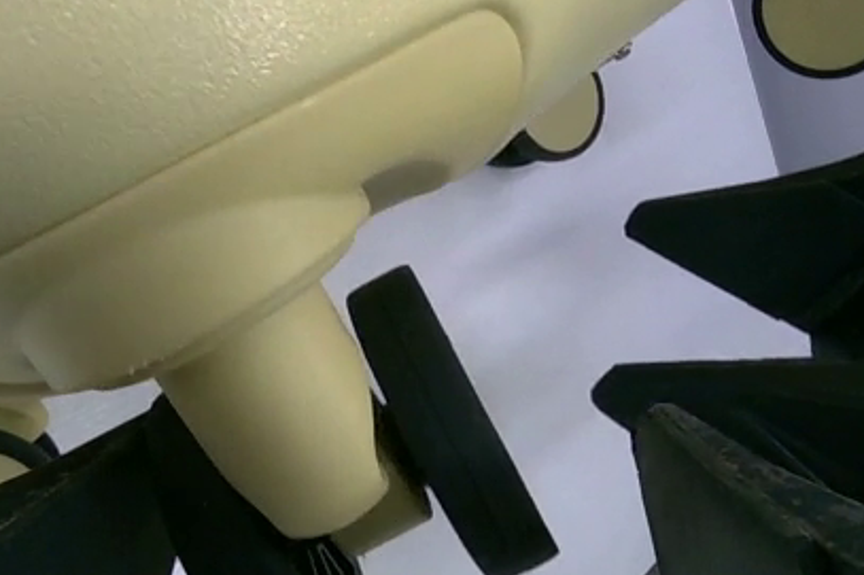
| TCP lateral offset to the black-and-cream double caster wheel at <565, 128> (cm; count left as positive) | -7.1 |
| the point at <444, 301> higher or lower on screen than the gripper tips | higher |
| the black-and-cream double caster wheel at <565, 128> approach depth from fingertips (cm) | 25.8 |
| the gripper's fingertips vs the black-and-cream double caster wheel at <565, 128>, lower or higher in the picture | lower |
